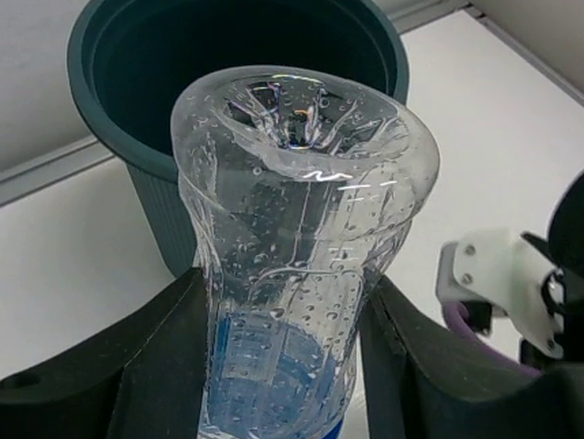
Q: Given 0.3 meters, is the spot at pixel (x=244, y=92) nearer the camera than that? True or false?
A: True.
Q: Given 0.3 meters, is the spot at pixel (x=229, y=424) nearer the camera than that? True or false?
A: True.
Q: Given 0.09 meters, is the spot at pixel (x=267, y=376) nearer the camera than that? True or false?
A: False.
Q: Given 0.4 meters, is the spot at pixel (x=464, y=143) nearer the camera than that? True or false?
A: False.
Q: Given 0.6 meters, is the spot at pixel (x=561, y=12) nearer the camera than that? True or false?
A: False.
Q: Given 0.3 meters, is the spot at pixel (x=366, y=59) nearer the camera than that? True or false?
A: False.
